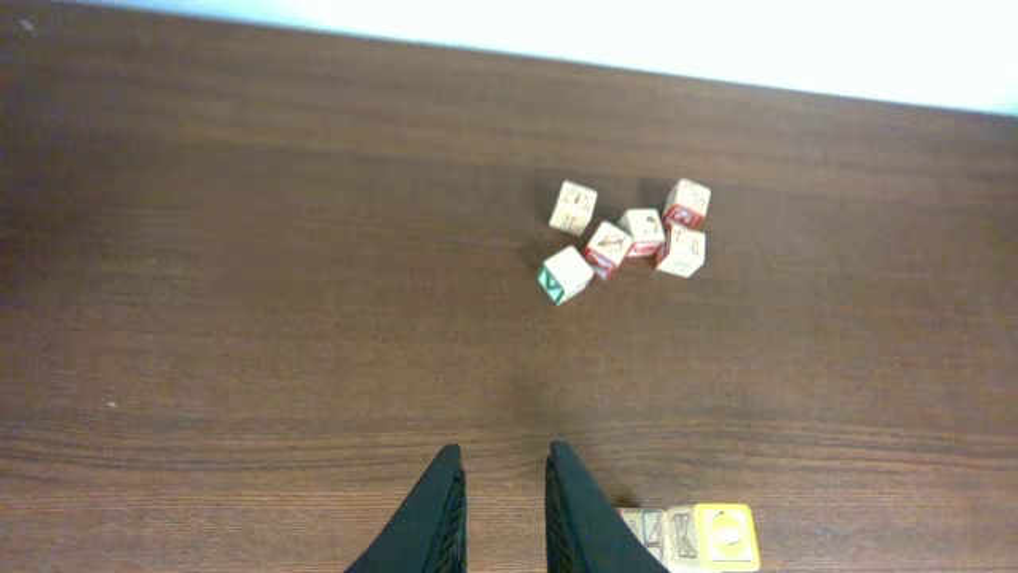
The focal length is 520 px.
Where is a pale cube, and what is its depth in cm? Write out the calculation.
Pixel: (578, 198)
Endpoints: (566, 230), (581, 187)
Apparent size = sqrt((581 - 566)^2 + (230 - 187)^2) = 46 px
True size ≈ 3.9 cm
Depth = focal length * true size / apparent size = 520 * 3.9 / 46 = 44.1 cm
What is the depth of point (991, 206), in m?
0.572
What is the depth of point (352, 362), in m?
0.376
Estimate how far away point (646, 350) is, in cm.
42.1
